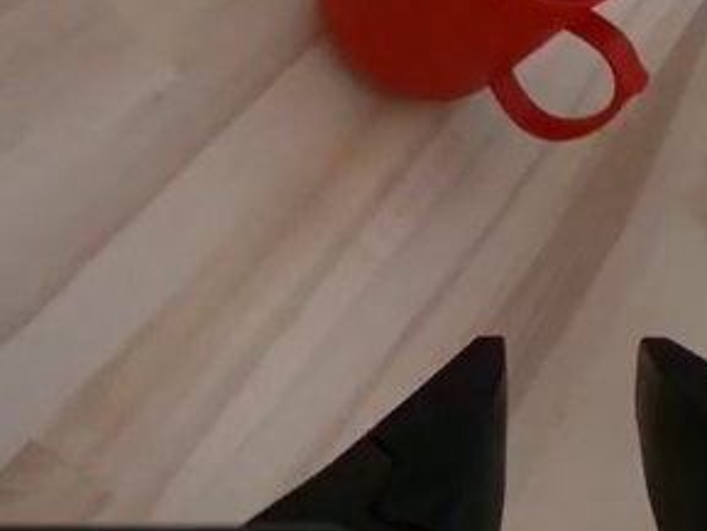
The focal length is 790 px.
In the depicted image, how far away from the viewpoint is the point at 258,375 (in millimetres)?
264

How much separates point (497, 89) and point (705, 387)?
22.6 cm

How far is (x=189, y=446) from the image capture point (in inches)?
9.91

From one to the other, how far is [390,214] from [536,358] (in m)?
0.08

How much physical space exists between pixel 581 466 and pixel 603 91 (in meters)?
0.17

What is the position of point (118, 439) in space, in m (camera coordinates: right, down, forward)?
(-0.065, 0.050, 0.245)

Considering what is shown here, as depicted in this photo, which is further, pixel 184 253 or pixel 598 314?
pixel 598 314

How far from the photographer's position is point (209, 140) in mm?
277

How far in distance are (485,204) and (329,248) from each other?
0.07 metres

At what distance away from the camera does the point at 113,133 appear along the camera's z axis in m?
0.27

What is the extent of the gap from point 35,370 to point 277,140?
4.12 inches

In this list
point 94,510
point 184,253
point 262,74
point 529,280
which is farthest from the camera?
point 529,280

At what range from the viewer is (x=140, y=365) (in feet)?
0.83

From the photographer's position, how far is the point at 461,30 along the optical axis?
25.2 centimetres

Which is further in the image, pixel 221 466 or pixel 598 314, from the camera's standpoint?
pixel 598 314

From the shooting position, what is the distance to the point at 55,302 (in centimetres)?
24.8

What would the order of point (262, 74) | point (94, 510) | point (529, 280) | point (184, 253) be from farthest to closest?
1. point (529, 280)
2. point (262, 74)
3. point (184, 253)
4. point (94, 510)

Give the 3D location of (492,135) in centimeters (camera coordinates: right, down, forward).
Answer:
(5.8, -5.4, 32.3)

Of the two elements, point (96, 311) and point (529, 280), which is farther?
point (529, 280)

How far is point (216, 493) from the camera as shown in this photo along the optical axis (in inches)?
9.88

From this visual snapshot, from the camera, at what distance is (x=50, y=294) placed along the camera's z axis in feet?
0.81

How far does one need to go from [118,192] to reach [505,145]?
0.15m

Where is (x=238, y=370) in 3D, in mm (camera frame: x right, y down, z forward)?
(-35, 33, 262)
